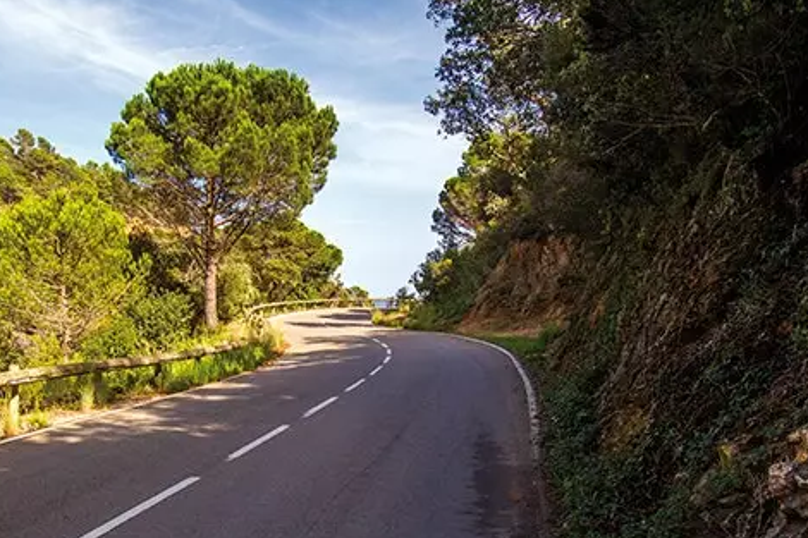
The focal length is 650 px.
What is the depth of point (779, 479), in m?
3.488
